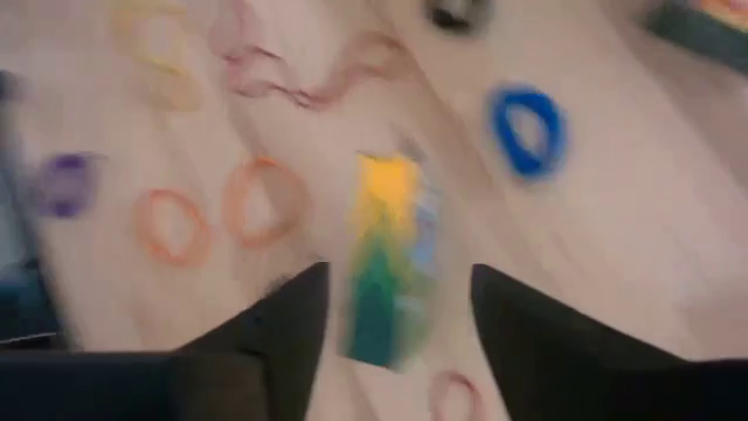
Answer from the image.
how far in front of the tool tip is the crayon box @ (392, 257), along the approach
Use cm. 4.7 cm
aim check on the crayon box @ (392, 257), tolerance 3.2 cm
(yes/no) Yes
